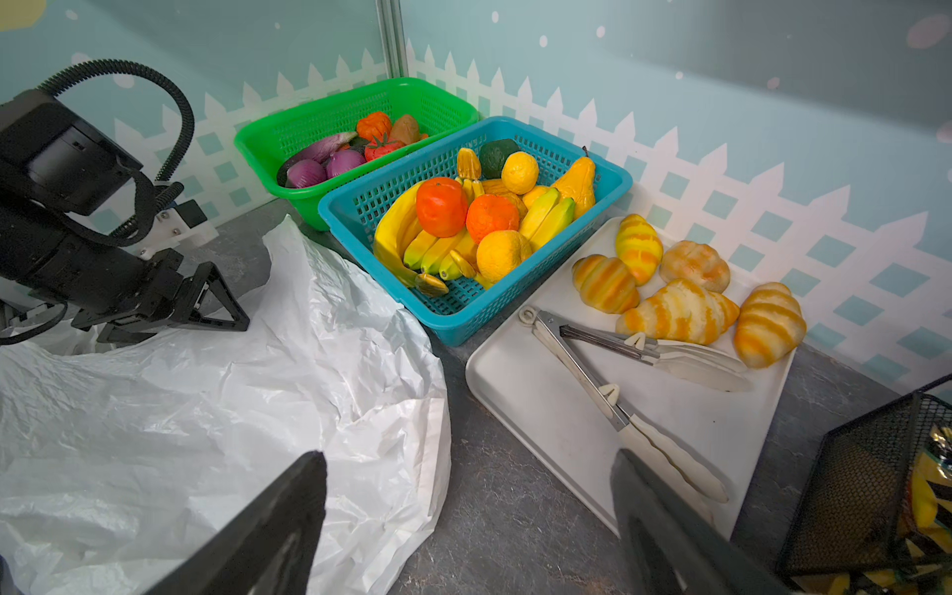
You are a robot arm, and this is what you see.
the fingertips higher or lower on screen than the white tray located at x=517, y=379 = lower
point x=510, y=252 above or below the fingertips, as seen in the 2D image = above
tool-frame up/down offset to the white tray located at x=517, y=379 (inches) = 7 down
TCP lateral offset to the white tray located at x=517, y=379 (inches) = 2 to the right
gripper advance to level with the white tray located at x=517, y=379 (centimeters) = 23
